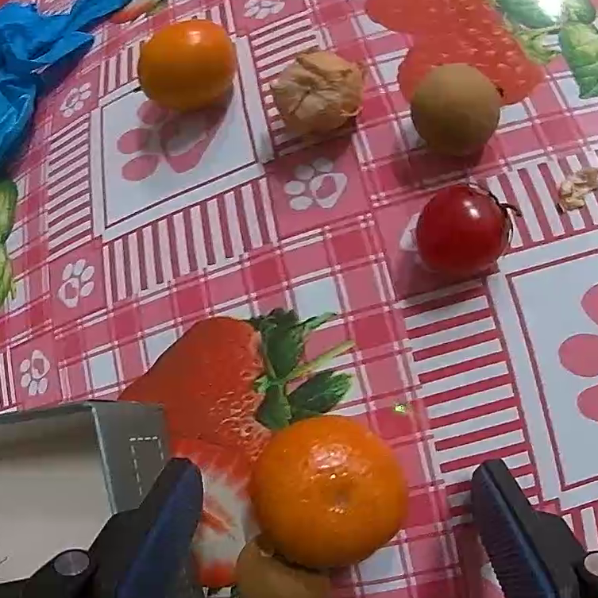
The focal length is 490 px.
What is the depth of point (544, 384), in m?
0.12
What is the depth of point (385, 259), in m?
0.14
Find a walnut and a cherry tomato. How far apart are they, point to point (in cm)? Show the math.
Walnut: pixel (318, 92), depth ≈ 12.7 cm
Cherry tomato: pixel (462, 229), depth ≈ 11.5 cm
Difference across the image ≈ 5.6 cm
Depth difference = 12.7 - 11.5 = 1.2 cm
Distance = sqrt(difference across the image^2 + depth difference^2) = sqrt(5.6^2 + 1.2^2) = 5.7 cm
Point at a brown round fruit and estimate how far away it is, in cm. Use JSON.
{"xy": [457, 108], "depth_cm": 11.8}
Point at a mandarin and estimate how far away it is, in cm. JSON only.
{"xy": [329, 491], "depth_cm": 10.4}
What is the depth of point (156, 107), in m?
0.17
